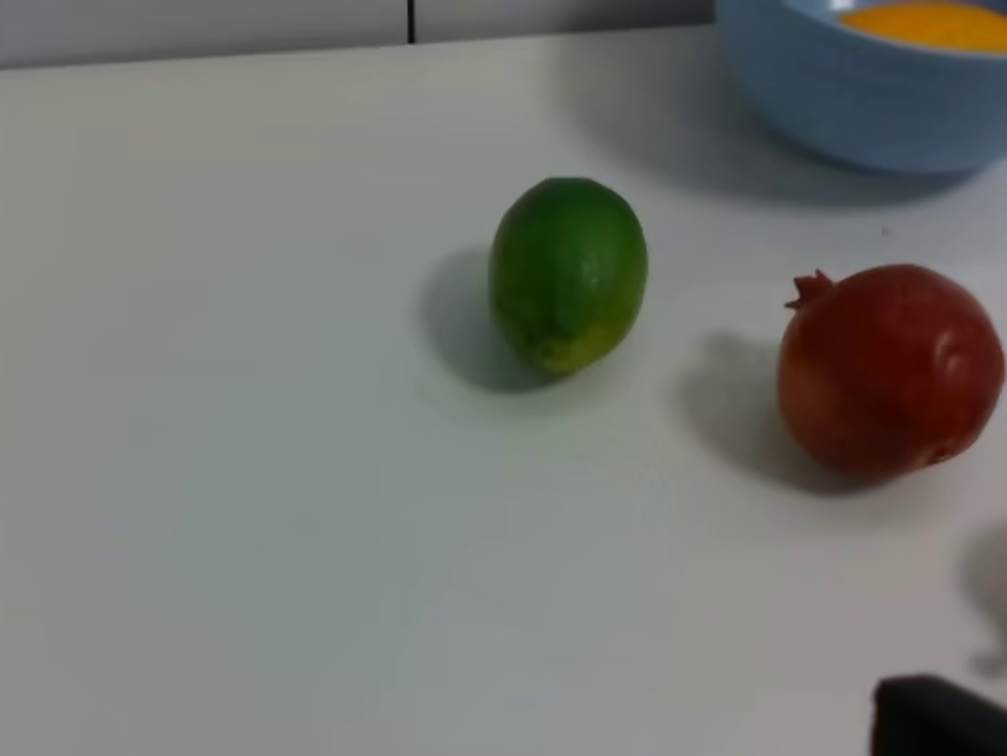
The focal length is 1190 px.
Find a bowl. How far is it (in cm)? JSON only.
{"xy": [874, 102], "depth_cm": 50.2}
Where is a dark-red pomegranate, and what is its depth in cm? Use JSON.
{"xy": [892, 353], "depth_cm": 39.5}
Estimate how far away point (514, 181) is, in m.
0.570
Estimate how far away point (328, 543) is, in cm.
43.2
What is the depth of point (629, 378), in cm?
48.3
